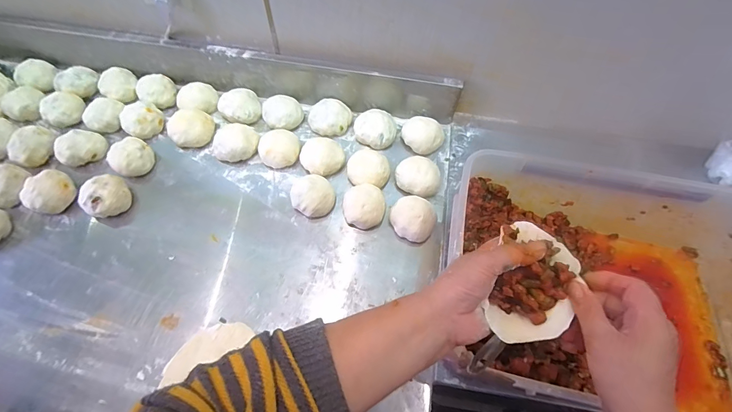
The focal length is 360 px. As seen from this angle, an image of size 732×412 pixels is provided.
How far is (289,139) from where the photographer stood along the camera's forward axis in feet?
2.138

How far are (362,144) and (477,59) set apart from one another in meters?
0.257

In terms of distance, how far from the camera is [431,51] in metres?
0.620

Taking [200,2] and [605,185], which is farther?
[200,2]

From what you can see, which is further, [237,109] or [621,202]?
[237,109]

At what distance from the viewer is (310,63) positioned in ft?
2.216

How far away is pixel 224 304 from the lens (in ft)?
1.758

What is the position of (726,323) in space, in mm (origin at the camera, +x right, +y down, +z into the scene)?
(522, 170, 521)

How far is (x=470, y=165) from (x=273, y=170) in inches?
14.13

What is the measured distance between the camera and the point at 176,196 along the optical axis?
617 millimetres

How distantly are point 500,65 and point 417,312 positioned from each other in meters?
0.541

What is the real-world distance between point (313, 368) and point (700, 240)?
0.644 metres

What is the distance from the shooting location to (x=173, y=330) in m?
0.518

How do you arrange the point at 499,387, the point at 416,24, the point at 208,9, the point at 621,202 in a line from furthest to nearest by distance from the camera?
the point at 208,9
the point at 416,24
the point at 621,202
the point at 499,387

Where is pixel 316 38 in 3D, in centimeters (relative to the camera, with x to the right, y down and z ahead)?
(-8.8, -29.7, 64.1)

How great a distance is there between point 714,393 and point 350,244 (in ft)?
1.772

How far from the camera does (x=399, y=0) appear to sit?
56.4 centimetres

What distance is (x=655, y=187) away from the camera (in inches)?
19.47

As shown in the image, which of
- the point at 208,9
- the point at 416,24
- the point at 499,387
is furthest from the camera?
the point at 208,9

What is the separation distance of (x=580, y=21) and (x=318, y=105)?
0.472 m

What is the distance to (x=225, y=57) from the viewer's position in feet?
2.234

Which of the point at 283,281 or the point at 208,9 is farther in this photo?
the point at 208,9

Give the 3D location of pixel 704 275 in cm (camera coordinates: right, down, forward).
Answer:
(53.4, 11.0, 56.8)
